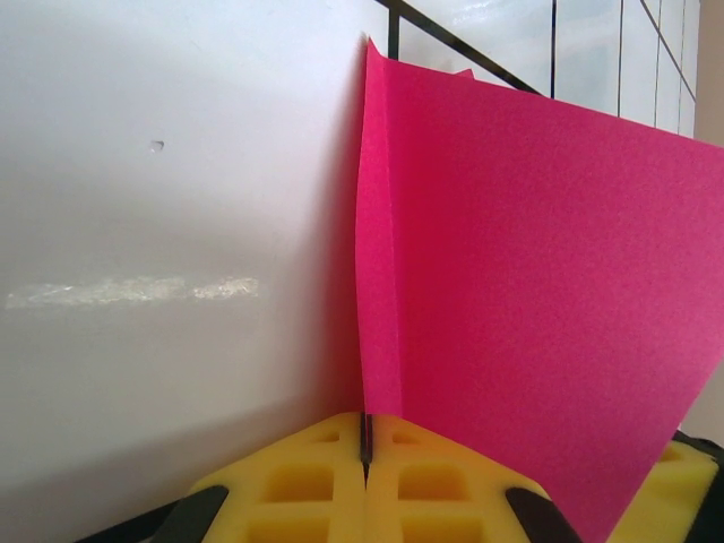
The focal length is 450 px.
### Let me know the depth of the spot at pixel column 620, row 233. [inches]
It's 4 in away.

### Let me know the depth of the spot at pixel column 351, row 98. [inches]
It's 4 in away.

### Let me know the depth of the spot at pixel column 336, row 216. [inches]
It's 4 in away.

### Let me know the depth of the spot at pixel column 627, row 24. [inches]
It's 10 in away.

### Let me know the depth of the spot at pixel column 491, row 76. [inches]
It's 5 in away.

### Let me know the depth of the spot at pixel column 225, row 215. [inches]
It's 3 in away.

